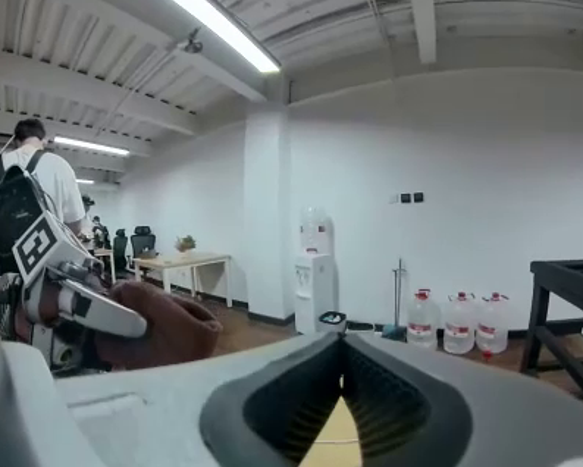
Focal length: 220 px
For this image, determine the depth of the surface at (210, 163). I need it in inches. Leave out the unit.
118.9
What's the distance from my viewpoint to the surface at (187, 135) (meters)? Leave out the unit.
3.380
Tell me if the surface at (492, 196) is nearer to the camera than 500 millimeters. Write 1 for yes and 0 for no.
0
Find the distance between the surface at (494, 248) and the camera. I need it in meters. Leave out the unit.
1.235
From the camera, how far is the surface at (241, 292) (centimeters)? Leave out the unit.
279.1
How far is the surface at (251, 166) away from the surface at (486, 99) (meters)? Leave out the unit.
2.362
